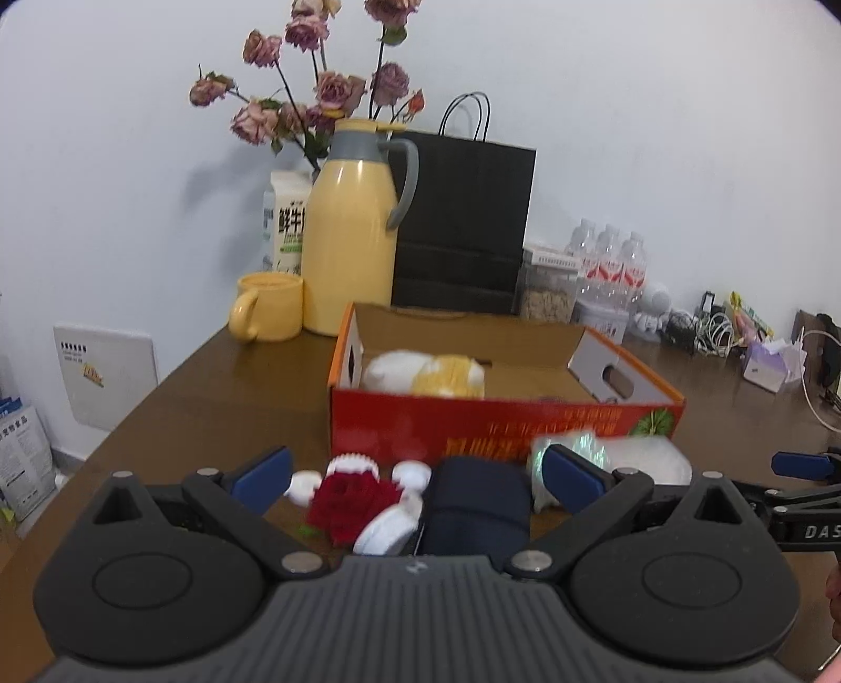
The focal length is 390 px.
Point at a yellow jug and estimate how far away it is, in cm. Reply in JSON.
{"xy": [352, 231], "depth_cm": 50.7}
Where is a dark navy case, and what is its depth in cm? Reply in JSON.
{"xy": [479, 505], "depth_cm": 23.6}
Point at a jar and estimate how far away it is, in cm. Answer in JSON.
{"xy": [547, 284], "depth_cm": 67.2}
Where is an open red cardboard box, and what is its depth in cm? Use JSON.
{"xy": [505, 421], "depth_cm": 29.0}
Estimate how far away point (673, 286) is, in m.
0.802
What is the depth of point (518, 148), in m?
0.592
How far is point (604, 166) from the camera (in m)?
0.703
